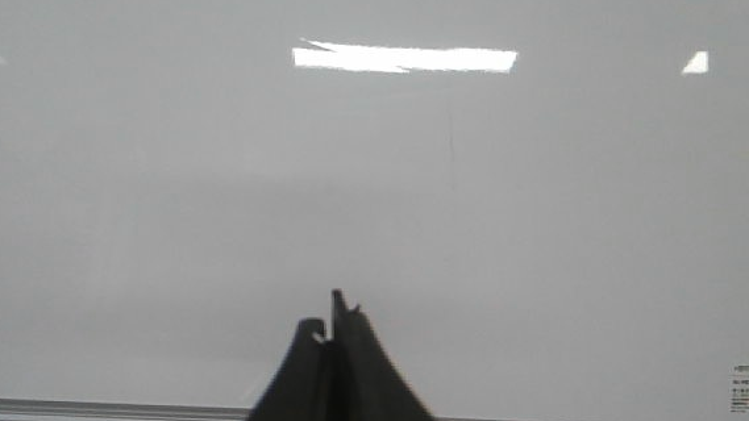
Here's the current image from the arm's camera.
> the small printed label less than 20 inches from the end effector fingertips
yes
